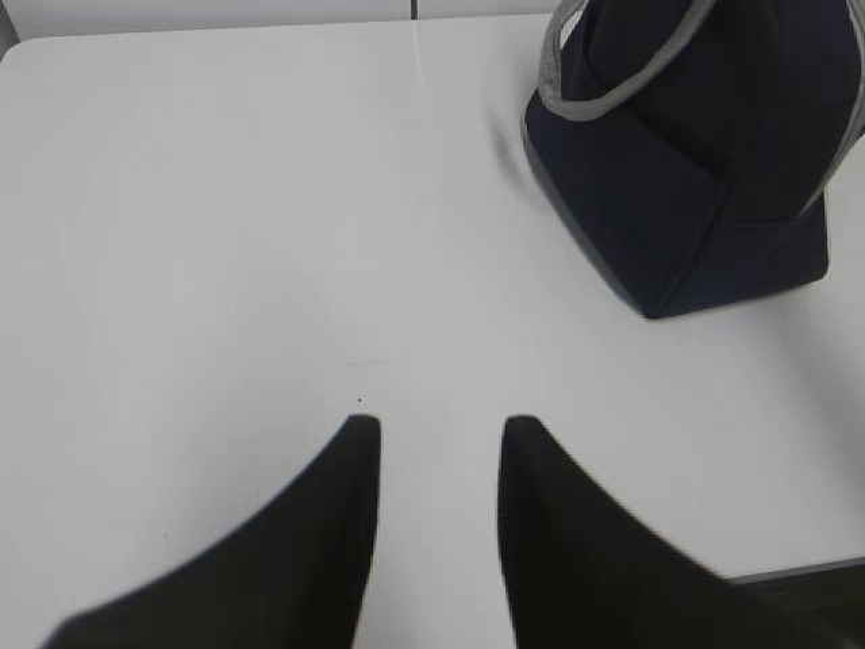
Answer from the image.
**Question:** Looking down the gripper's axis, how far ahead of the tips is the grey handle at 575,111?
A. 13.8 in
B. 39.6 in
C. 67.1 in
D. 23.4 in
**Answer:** A

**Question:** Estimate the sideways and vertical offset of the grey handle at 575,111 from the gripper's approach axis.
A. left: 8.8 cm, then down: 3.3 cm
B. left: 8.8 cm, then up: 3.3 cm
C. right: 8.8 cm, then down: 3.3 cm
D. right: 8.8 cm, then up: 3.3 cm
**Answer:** D

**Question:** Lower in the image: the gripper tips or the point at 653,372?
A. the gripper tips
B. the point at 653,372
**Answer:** A

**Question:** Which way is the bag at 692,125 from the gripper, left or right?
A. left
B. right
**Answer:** B

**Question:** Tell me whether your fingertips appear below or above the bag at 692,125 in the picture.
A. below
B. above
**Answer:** A

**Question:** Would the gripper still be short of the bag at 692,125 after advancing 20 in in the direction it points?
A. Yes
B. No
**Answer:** B

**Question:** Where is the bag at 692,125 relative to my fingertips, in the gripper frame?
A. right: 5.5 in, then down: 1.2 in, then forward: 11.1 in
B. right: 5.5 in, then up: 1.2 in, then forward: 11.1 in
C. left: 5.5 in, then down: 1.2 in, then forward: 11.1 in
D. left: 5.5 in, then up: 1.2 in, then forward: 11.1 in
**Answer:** B

